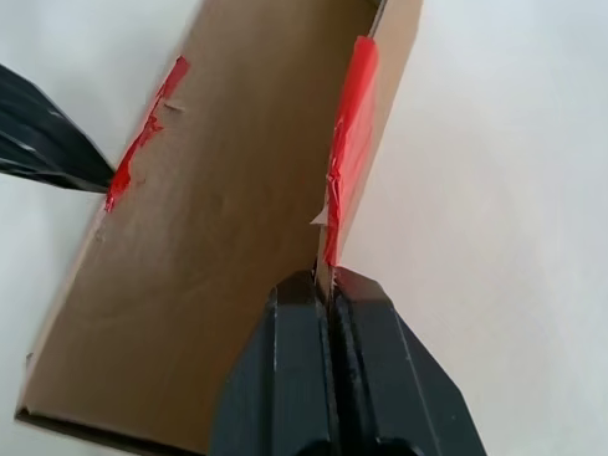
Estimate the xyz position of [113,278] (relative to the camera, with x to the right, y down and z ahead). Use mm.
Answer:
(-40, 11, 102)

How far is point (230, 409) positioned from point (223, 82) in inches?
3.66

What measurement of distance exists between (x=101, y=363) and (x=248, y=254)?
0.129 feet

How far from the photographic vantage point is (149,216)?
10.9 cm

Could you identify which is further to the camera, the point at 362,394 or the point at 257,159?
the point at 257,159

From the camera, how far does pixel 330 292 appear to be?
0.079 m

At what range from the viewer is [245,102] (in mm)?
129

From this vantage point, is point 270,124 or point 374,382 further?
point 270,124

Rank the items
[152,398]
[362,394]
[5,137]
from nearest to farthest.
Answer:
1. [362,394]
2. [152,398]
3. [5,137]

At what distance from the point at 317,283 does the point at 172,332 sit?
0.040 m

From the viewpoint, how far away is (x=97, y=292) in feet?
0.329

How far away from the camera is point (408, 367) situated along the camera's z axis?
65 millimetres

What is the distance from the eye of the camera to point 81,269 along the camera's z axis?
3.97 inches

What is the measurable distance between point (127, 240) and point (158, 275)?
0.010 metres

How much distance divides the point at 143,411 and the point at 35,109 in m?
0.122

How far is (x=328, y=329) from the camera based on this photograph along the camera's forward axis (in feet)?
0.231

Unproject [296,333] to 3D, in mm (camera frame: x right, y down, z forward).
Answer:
(-1, 15, 68)

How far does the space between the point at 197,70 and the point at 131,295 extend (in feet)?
0.198

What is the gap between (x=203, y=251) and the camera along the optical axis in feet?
0.366

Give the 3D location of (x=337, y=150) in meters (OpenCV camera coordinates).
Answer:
(0.005, -0.012, 0.078)

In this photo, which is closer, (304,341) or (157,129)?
(304,341)

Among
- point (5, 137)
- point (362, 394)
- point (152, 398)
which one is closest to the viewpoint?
point (362, 394)

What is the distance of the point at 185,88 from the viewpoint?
0.400ft
